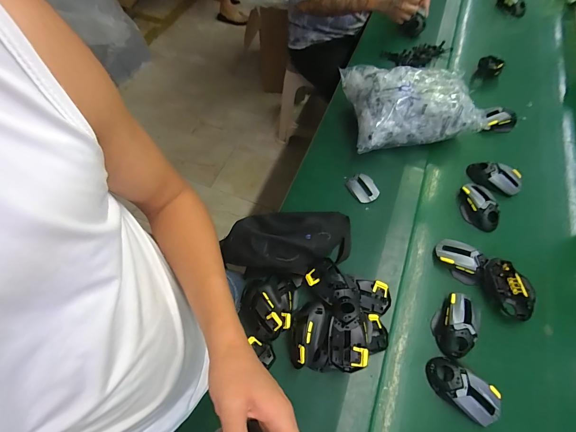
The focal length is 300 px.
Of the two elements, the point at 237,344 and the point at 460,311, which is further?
the point at 460,311

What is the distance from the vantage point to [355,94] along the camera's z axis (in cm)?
78.8

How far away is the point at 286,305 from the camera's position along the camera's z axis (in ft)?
1.887

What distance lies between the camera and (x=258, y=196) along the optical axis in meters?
1.576

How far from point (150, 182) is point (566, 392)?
2.419 ft

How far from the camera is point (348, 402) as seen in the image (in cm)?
50.9

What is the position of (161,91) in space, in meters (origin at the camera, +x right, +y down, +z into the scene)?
(-0.787, -0.775, 1.868)

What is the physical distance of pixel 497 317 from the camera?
585 mm

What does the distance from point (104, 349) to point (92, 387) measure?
3.5 cm

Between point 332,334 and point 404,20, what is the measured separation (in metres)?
0.990

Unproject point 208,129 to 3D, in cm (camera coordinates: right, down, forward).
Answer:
(-47.5, -51.4, 178.3)

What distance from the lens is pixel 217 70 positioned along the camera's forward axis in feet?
6.412

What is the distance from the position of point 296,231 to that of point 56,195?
451mm

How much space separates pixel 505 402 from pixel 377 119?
59.8cm

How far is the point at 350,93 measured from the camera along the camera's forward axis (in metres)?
0.802

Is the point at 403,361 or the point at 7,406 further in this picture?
the point at 403,361

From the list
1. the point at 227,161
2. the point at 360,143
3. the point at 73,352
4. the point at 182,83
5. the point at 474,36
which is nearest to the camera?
the point at 73,352

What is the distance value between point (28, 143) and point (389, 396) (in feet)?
1.949

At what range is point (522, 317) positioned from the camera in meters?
0.565

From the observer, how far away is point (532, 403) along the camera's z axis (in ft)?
1.676

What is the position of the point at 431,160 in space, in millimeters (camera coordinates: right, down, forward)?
(384, -150, 806)

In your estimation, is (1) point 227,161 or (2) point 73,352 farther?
(1) point 227,161

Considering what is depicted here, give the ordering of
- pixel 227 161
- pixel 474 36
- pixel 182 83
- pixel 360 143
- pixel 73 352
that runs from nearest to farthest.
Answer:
pixel 73 352 < pixel 360 143 < pixel 474 36 < pixel 227 161 < pixel 182 83
